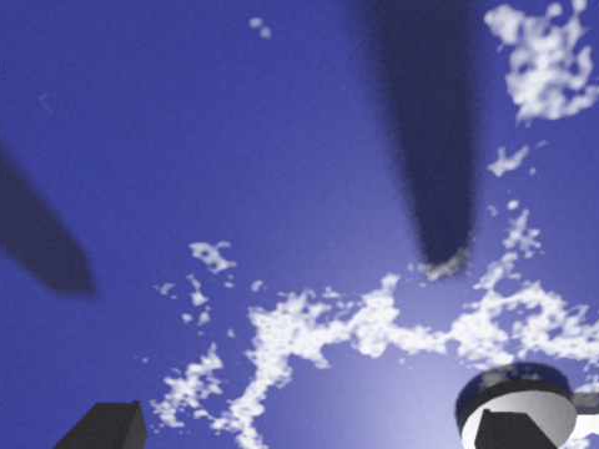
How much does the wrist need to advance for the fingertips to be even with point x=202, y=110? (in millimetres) 14 mm
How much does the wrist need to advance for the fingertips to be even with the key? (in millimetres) 15 mm
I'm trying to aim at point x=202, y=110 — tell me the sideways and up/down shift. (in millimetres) left: 18 mm, up: 58 mm
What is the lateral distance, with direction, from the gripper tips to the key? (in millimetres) right: 57 mm
